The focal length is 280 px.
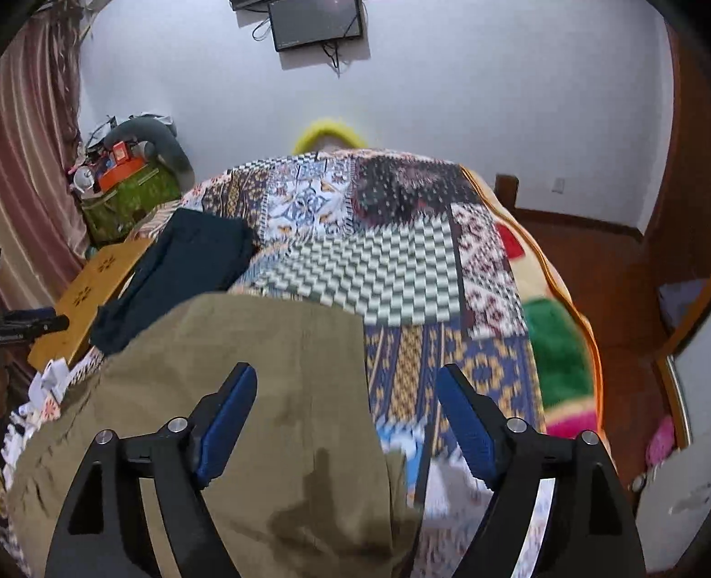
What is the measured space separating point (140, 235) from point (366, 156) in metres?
0.80

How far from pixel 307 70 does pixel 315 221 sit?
1.03m

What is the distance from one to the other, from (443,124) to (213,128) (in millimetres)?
1216

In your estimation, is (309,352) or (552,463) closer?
(552,463)

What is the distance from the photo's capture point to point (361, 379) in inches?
10.52

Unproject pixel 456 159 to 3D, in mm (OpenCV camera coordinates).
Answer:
(524, -666, 1272)

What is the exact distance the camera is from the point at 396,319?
13.62 inches

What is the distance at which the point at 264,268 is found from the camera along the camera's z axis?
400 mm

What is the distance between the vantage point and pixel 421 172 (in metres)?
0.53

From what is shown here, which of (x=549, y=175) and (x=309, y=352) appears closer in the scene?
(x=309, y=352)

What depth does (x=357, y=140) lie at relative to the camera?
1253 millimetres

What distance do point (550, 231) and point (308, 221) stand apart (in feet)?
4.86

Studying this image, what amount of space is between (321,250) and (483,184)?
389 mm

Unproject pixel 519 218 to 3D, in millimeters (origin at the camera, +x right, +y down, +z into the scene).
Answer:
(969, -421, 1419)

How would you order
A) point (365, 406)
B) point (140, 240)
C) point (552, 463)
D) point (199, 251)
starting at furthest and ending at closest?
point (140, 240) → point (199, 251) → point (365, 406) → point (552, 463)

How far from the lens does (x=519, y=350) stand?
25.0cm

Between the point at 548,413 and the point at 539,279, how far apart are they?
0.590ft

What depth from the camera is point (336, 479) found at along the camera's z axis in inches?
6.69

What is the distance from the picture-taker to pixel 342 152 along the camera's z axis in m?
0.68

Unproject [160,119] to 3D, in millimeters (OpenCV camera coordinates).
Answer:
(-1101, -992, 1100)

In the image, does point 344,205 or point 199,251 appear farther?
point 344,205

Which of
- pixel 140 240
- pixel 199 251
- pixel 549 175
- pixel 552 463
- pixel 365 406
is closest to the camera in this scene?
pixel 552 463

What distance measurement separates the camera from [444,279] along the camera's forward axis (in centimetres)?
36.5
